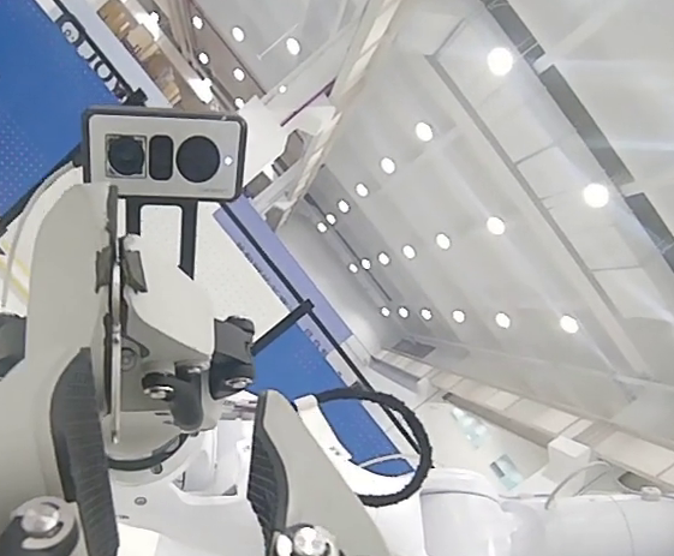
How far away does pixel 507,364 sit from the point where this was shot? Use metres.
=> 6.892
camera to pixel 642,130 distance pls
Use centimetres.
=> 465.2
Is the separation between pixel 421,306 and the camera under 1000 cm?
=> Yes.
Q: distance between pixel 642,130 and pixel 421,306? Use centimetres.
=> 291.0
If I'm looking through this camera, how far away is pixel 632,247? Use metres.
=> 5.257
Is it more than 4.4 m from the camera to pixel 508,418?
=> Yes.
